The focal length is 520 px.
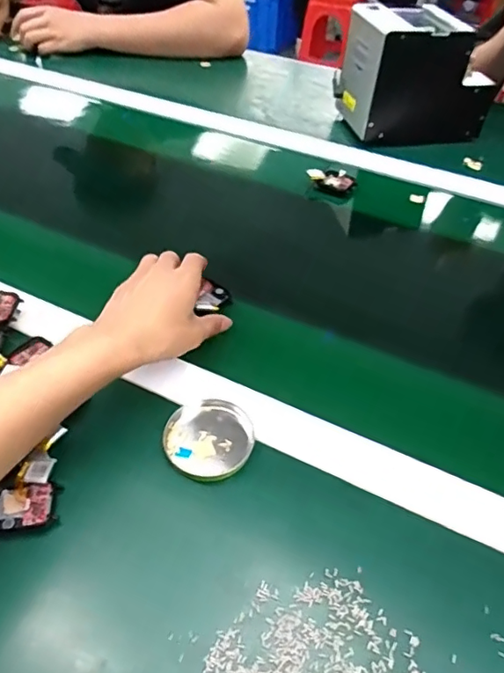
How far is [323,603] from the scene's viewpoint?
321 mm

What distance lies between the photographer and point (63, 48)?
0.915 meters

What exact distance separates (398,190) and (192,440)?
575 millimetres

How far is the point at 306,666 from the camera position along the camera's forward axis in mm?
298

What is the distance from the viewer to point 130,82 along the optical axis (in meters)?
0.990

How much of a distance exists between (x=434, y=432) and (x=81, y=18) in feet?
2.895

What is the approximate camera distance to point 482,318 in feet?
3.429

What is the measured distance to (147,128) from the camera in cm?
125.6

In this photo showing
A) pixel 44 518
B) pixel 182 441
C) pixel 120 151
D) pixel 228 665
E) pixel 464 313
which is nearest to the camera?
pixel 228 665

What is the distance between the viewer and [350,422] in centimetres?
80.4

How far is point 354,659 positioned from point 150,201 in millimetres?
1283

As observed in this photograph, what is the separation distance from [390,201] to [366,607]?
25.23 inches

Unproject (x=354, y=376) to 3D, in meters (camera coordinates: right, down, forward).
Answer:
(0.156, 0.062, 0.801)

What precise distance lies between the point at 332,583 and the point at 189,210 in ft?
3.846

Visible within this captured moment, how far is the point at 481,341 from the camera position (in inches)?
41.73

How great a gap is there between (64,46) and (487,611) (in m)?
1.016

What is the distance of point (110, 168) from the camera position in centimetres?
134.5

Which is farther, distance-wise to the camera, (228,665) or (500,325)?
(500,325)

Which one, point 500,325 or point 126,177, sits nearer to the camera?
point 500,325

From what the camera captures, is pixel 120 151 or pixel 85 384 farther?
pixel 120 151

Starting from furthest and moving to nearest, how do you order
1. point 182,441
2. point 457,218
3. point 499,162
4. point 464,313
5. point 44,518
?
point 464,313
point 457,218
point 499,162
point 182,441
point 44,518

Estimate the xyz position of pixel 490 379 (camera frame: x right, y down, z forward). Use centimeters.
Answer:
(48.3, 8.7, 105.9)

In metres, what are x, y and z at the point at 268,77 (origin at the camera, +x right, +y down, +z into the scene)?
(0.029, -0.447, 0.903)
